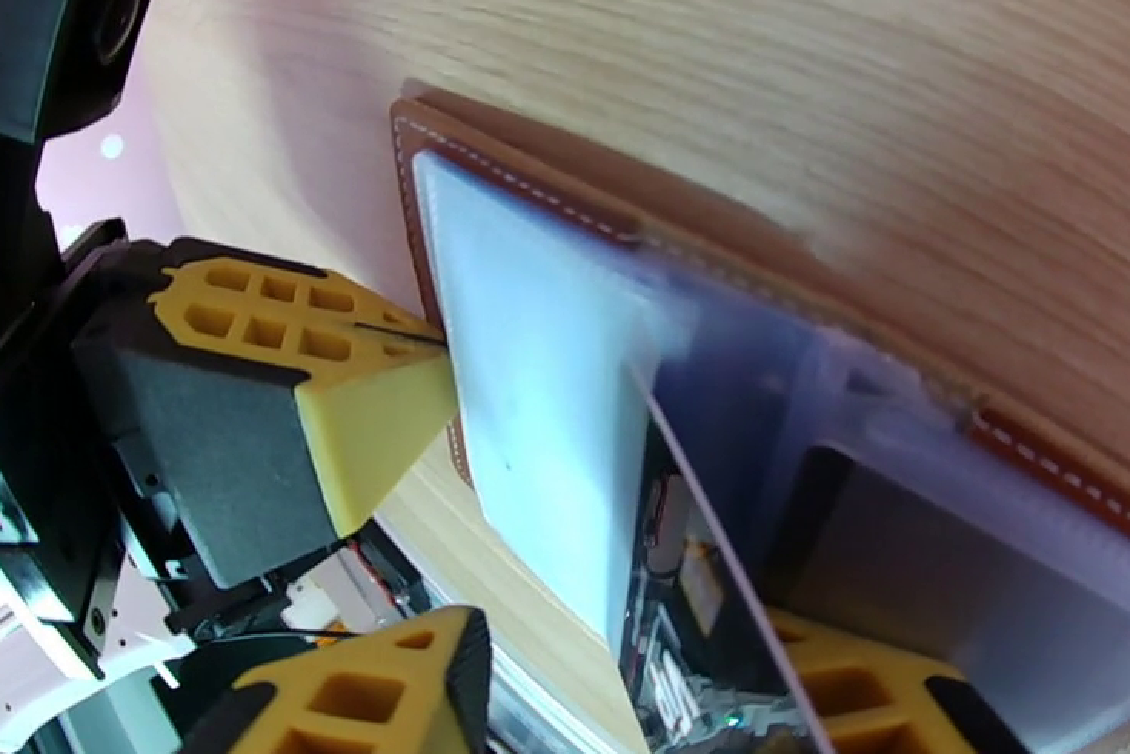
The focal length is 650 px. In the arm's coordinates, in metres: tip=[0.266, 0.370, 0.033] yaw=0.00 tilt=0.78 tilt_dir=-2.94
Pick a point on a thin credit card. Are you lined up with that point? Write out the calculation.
Thin credit card: pixel (714, 690)
Spot straight below the gripper: (705, 537)
Gap right in the picture ~ 0.020 m
Gap up in the picture ~ 0.008 m (measured in the arm's xy plane; from this camera angle, the point appears below the landing spot)
Picture right, in the arm's axes = (cos(yaw), sin(yaw)) = (cos(0.00), sin(0.00)) = (1.000, 0.000)
Picture up, in the arm's axes = (-sin(yaw), cos(yaw)) = (0.000, 1.000)
Move = gap right * picture right + gap up * picture up = 0.020 * (1.000, 0.000) + 0.008 * (0.000, 1.000) = (0.020, 0.008) m
Goal = tip + move = (0.266, 0.370) + (0.020, 0.008) = (0.286, 0.378) m
Length of the move = sqrt(0.020**2 + 0.008**2) = 0.022 m
Lined up (within 0.02 m)? 0.022 >= 0.02, so no
